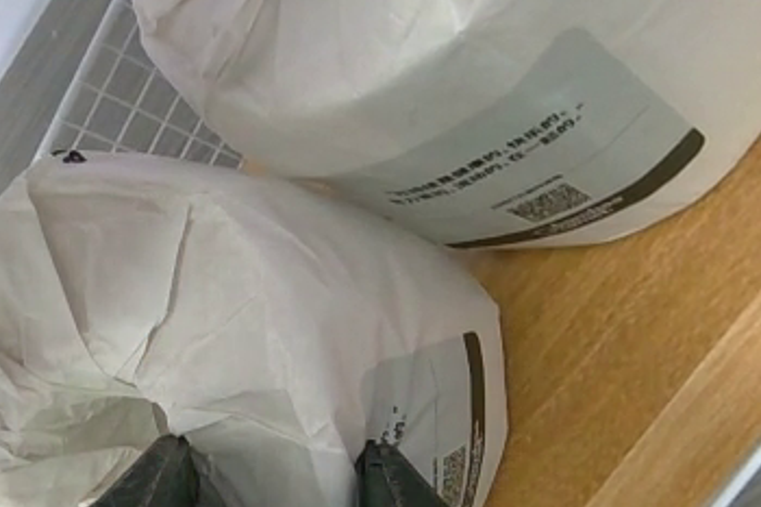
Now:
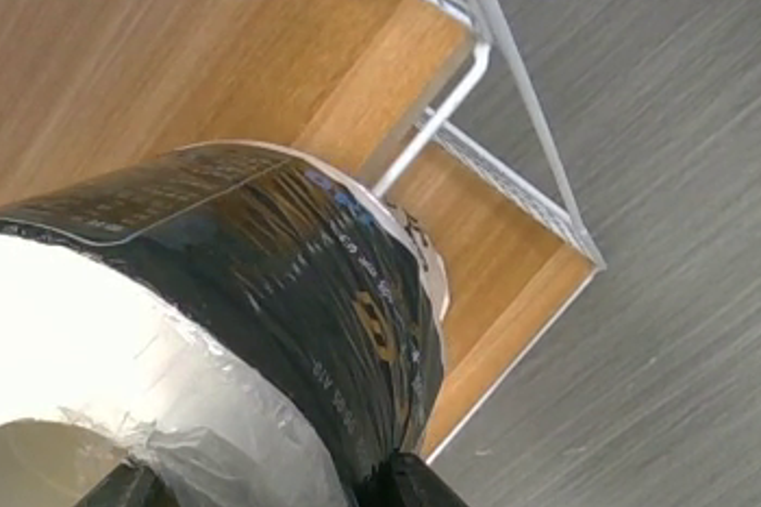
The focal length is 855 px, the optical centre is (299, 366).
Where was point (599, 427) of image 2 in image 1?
out of view
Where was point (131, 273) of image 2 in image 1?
moved
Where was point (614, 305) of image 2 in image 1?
out of view
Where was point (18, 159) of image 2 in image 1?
out of view
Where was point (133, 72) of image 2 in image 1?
out of view
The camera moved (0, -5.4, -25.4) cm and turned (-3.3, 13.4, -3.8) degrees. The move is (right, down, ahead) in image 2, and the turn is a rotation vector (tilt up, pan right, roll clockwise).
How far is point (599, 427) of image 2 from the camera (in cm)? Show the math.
Match in image 1: out of view, so can't triangulate
Estimated depth ≈ 43.4 cm
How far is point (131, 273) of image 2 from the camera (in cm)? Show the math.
Match in image 1: it moved, so can't triangulate
Estimated depth ≈ 10.7 cm
